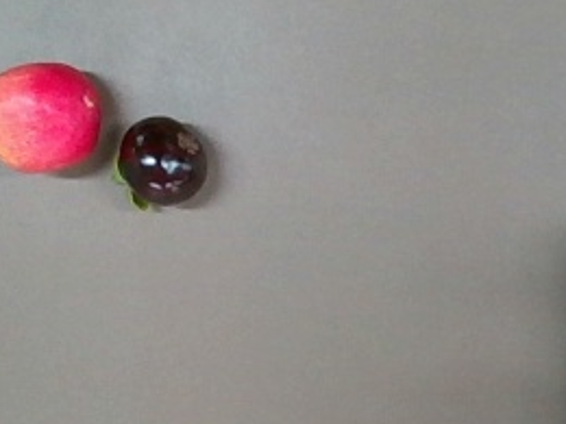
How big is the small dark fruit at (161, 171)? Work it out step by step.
True span ~ 5.9 cm
Edge pixels: (161, 116), (161, 205)
Apparent span = 205 - 116 = 89 px
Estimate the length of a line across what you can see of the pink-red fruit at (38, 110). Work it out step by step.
True span ~ 7.1 cm
Edge pixels: (38, 64), (38, 172)
Apparent span = 172 - 64 = 108 px
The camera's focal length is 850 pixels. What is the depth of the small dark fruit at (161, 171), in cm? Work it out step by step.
Distance from the camera = focal length * true span / apparent span = 850 * 5.9 / 89 = 56.3 cm
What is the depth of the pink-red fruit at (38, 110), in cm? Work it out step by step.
Distance from the camera = focal length * true span / apparent span = 850 * 7.1 / 108 = 55.9 cm
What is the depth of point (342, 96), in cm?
59.7
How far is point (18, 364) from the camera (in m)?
0.64
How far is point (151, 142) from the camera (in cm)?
55.5
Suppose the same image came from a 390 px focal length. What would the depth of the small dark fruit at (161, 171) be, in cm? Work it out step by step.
Distance from the camera = focal length * true span / apparent span = 390 * 5.9 / 89 = 25.9 cm
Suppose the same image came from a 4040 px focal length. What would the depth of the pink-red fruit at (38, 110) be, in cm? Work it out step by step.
Distance from the camera = focal length * true span / apparent span = 4040 * 7.1 / 108 = 265.6 cm
